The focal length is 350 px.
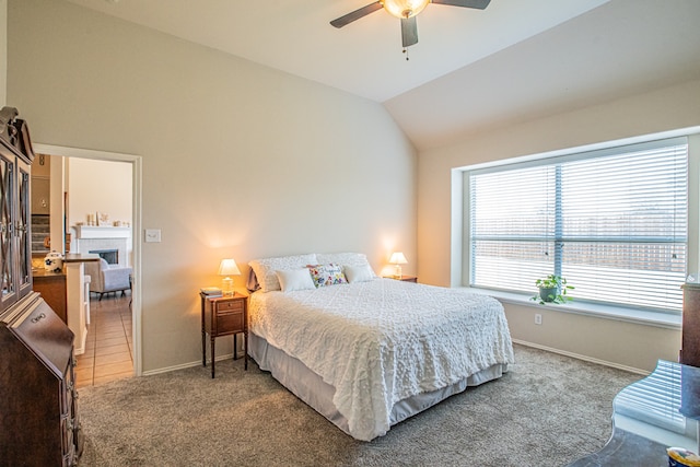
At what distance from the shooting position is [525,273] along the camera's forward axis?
450 centimetres

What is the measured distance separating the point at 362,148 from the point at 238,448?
3.71 metres

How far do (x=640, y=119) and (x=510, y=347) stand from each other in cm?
248

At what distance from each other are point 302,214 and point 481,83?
8.32 ft

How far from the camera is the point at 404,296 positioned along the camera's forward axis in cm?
317

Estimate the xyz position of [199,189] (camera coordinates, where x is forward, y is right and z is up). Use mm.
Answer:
(3438, -1492, 434)

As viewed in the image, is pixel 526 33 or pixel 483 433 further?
pixel 526 33

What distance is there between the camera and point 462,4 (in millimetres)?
2160

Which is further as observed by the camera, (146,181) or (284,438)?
(146,181)

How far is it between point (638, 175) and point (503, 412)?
2.83 metres

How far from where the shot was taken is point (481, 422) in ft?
7.88

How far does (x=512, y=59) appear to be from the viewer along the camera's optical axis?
3504 millimetres

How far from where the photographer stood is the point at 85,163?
291 inches

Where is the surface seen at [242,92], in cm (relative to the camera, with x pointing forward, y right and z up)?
(368, -114, 150)

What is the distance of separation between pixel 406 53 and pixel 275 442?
3553mm

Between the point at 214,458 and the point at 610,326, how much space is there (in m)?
3.69

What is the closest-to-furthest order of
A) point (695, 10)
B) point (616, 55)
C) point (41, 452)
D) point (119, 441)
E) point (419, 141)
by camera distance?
point (41, 452) → point (119, 441) → point (695, 10) → point (616, 55) → point (419, 141)

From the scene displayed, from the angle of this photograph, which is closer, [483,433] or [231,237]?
[483,433]

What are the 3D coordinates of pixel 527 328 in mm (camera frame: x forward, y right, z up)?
(4094, 2100, -1124)

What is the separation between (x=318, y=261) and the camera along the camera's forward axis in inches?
161

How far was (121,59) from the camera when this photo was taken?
3.03 meters

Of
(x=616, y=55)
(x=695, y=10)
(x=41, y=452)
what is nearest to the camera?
(x=41, y=452)

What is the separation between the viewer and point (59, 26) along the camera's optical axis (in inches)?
109
